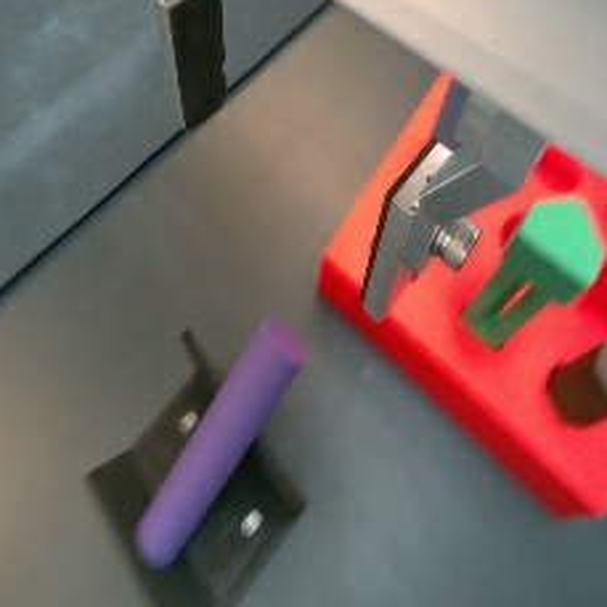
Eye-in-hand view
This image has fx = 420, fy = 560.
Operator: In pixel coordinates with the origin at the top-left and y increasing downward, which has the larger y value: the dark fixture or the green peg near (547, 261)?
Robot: The dark fixture.
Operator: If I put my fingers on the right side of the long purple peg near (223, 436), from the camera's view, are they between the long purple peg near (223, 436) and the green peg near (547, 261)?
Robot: Yes.
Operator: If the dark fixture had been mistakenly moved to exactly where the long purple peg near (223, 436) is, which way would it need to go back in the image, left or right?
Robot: Left.
